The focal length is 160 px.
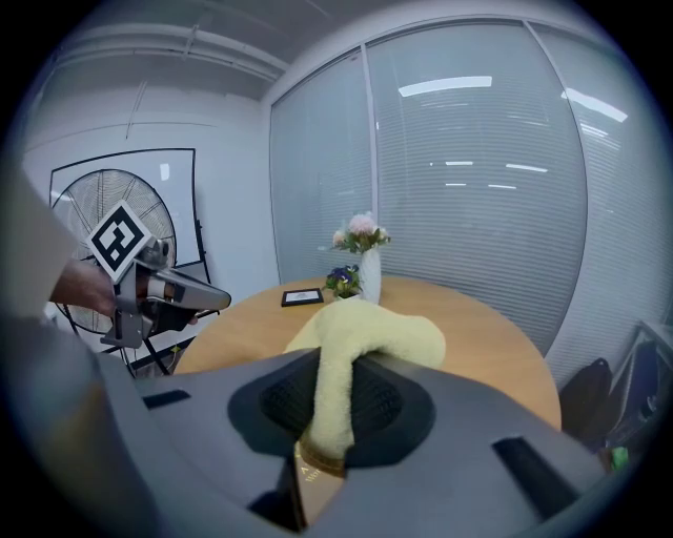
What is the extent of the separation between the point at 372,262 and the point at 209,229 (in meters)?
1.414

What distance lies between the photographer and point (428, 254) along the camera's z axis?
2.373 ft

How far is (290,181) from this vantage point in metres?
1.196

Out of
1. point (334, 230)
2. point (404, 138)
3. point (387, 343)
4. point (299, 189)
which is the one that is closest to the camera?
point (387, 343)

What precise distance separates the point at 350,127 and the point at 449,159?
2.021 ft

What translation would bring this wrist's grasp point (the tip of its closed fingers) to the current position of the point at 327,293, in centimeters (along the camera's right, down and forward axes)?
(-3.8, 4.5, 52.4)

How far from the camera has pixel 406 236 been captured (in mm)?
773

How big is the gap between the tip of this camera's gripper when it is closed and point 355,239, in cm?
37.3

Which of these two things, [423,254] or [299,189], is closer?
[423,254]

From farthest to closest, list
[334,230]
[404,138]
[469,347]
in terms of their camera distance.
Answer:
[334,230]
[404,138]
[469,347]

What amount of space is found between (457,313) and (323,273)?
0.902 metres

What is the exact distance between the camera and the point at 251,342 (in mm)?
353

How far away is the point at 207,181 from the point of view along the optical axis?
1.044m

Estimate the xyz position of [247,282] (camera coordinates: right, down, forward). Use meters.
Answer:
(-0.898, 0.126, 1.439)

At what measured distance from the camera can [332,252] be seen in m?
1.079

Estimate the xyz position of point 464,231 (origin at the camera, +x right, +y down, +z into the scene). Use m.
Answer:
(0.568, -0.171, 0.599)

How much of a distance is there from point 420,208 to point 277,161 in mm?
1327

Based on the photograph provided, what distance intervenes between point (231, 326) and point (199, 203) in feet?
4.191

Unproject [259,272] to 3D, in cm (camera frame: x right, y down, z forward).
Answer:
(-80.1, 3.4, 150.1)

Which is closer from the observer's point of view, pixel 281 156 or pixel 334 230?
pixel 334 230

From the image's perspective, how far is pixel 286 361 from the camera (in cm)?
7.8

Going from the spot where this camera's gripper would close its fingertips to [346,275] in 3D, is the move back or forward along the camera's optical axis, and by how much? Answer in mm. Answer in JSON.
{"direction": "forward", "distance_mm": 335}

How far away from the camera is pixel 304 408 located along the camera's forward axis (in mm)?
78

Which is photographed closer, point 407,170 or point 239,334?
point 239,334

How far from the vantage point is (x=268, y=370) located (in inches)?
2.56

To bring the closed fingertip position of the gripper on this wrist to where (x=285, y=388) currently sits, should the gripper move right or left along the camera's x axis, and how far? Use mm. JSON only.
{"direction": "left", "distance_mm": 18}

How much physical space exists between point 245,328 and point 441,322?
22.40 inches
